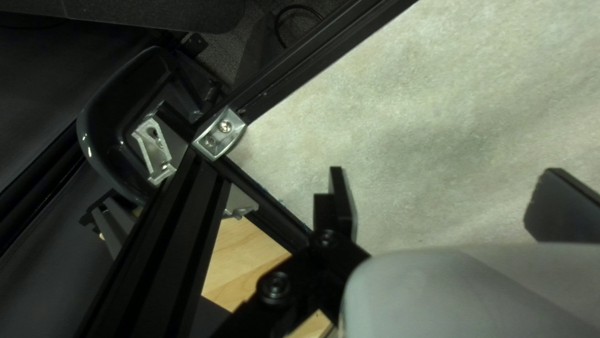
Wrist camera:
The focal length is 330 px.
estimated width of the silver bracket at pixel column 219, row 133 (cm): 2.3
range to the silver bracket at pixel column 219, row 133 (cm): 22.6
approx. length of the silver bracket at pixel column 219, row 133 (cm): 3.5
